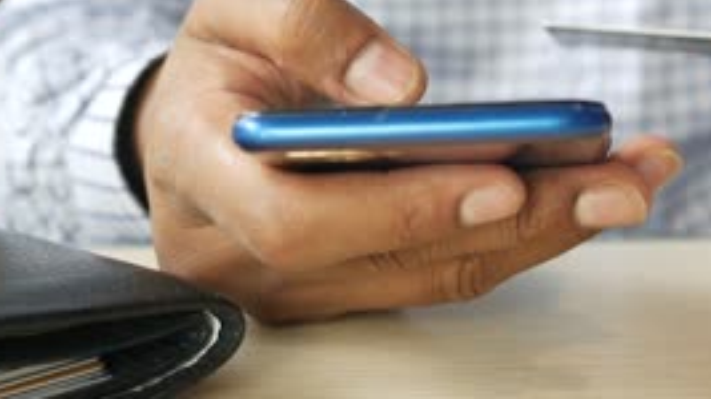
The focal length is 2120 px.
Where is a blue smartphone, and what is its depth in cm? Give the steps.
Location: (430, 134)
Edge pixels: (235, 139), (608, 131)
Apparent size = √((608 - 235)² + (139 - 131)²) = 373 px
Real size ≈ 6.6 cm
Distance from the camera = focal length · real size / apparent size = 2120 · 6.6 / 373 = 37.5 cm
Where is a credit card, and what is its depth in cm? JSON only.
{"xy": [685, 41], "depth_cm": 47.7}
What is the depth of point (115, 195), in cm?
55.2
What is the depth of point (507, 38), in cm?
63.3
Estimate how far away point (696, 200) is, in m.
0.63
